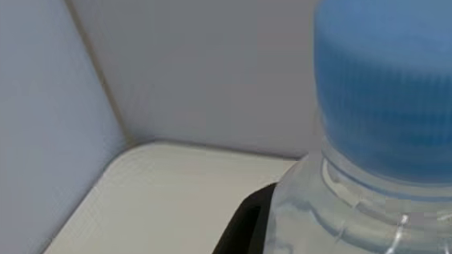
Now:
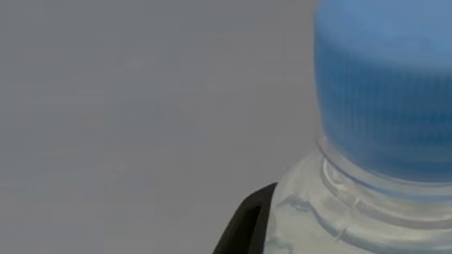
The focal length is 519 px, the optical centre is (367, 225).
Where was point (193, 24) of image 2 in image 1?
out of view
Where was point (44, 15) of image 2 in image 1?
out of view
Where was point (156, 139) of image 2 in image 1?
out of view
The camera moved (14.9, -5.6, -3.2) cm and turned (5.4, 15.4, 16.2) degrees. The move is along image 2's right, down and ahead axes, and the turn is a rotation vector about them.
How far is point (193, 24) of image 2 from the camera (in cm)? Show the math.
Match in image 1: out of view, so can't triangulate
Depth: about 24.5 cm
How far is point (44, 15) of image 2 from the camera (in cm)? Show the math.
Match in image 1: out of view, so can't triangulate
Depth: about 22.9 cm
